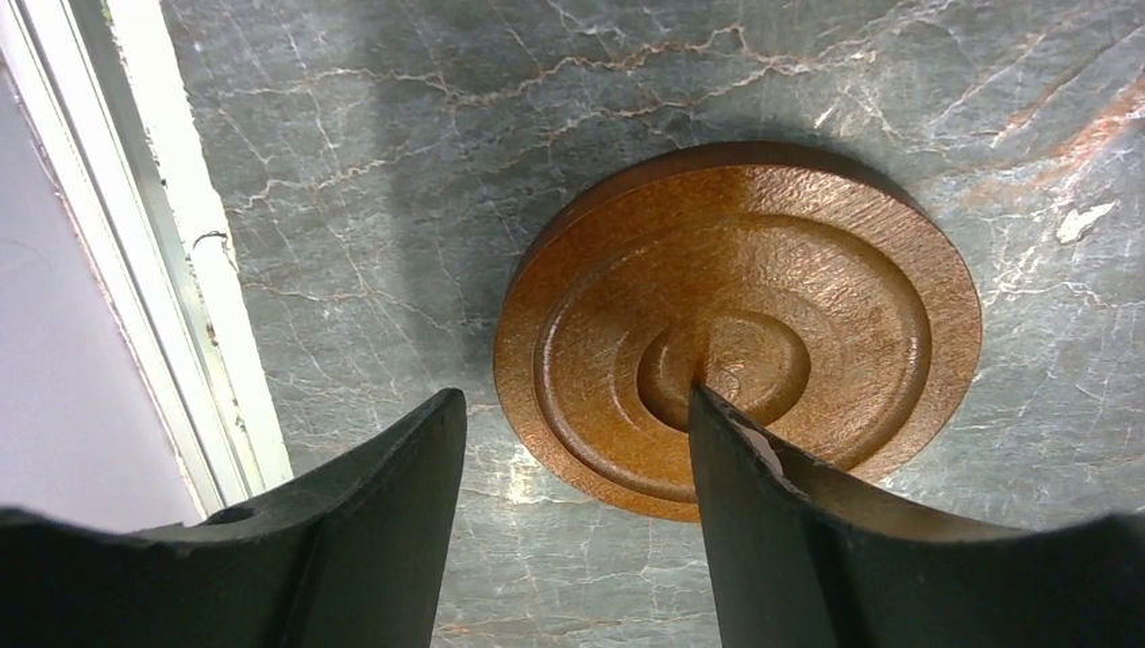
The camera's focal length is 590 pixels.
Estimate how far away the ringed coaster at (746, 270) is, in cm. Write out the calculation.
Real size ~ 10.7 cm
Edges: (496, 378), (969, 272)
Size in the image = sqrt((969 - 496)**2 + (378 - 272)**2) = 485 px
Distance from the camera = focal length * real size / size in the image = 590 * 10.7 / 485 = 13.0 cm
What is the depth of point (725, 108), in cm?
11.0
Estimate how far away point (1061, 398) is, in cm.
14.9
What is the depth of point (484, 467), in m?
0.179
